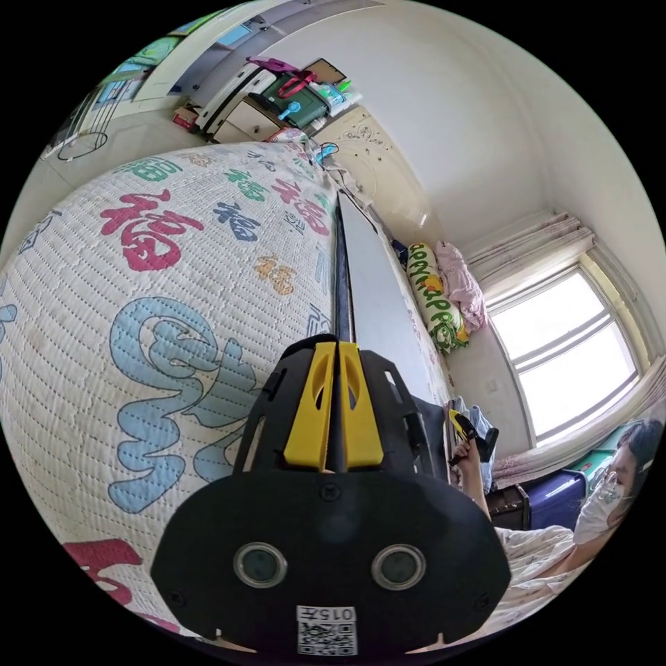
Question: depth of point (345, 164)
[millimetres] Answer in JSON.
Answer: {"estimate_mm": 1248}

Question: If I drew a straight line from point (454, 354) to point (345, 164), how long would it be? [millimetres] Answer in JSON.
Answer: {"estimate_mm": 1911}

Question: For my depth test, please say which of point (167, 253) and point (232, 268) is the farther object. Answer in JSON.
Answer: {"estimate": "point (232, 268)"}

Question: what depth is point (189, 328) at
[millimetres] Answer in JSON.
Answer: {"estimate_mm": 140}

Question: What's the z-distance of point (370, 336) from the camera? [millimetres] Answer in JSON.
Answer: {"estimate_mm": 388}

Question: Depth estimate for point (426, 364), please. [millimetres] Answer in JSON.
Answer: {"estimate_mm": 785}

